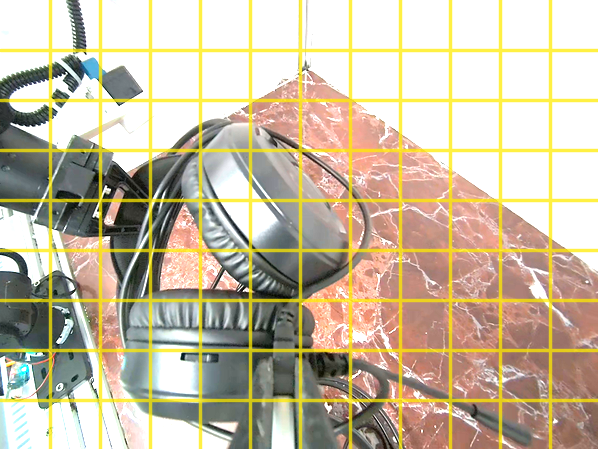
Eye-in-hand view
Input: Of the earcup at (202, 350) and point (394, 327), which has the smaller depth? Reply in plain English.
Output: The earcup at (202, 350) is closest.
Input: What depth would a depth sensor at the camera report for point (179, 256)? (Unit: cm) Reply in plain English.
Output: 45.0 cm.
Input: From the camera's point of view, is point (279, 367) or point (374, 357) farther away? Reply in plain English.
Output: My answer is point (374, 357).
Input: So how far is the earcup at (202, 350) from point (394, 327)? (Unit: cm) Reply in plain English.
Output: Looks like 36.6 cm.
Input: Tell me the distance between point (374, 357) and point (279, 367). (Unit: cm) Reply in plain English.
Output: About 34.6 cm, straight-line.
